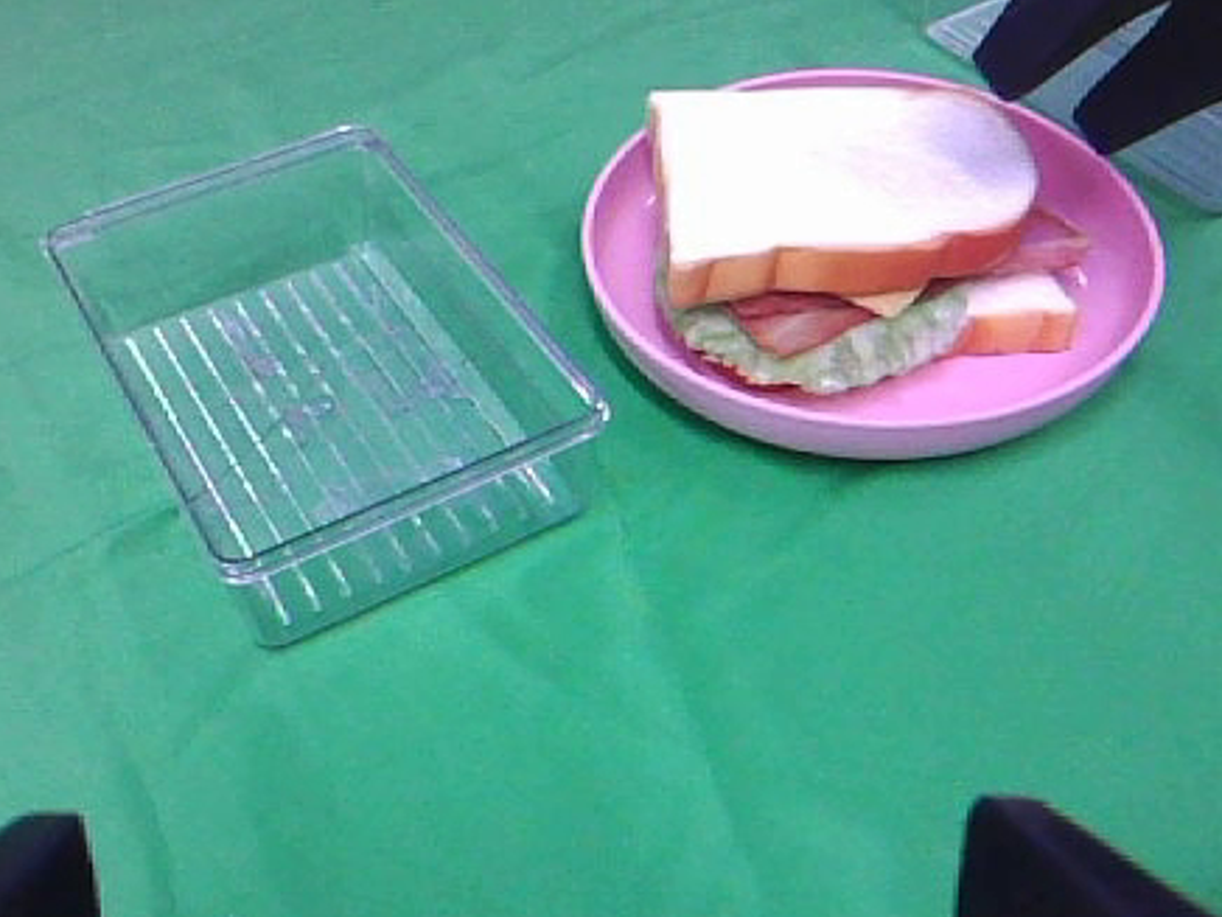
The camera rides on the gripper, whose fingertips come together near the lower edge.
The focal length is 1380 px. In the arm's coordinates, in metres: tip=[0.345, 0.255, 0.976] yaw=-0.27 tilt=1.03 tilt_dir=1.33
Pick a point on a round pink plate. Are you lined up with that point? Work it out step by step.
Round pink plate: at (954, 405)
Spot straight below the gripper: below the picture
Error right in the picture ≈ 0.148 m
Error up in the picture ≈ 0.291 m
Picture right, in the arm's axes = (cos(yaw), sin(yaw)) = (cos(-0.27), sin(-0.27)) = (0.964, -0.267)
Picture up, in the arm's axes = (-sin(yaw), cos(yaw)) = (0.267, 0.964)
Move = error right * picture right + error up * picture up = 0.148 * (0.964, -0.267) + 0.291 * (0.267, 0.964) = (0.220, 0.241) m
New position = tip + move = (0.345, 0.255) + (0.220, 0.241) = (0.565, 0.496) m
Distance to move = sqrt(0.220^2 + 0.241^2) = 0.326 m
Lined up (within 0.02 m)? 0.326 >= 0.02, so no
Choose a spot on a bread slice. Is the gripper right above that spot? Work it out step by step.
Bread slice: at (853, 192)
Spot straight below the gripper: below the picture
Error right in the picture ≈ 0.113 m
Error up in the picture ≈ 0.353 m
Picture right, in the arm's axes = (cos(yaw), sin(yaw)) = (cos(-0.27), sin(-0.27)) = (0.964, -0.267)
Picture up, in the arm's axes = (-sin(yaw), cos(yaw)) = (0.267, 0.964)
Move = error right * picture right + error up * picture up = 0.113 * (0.964, -0.267) + 0.353 * (0.267, 0.964) = (0.203, 0.310) m
New position = tip + move = (0.345, 0.255) + (0.203, 0.310) = (0.548, 0.565) m
Distance to move = sqrt(0.203^2 + 0.310^2) = 0.371 m
Lined up (within 0.02 m)? 0.371 >= 0.02, so no
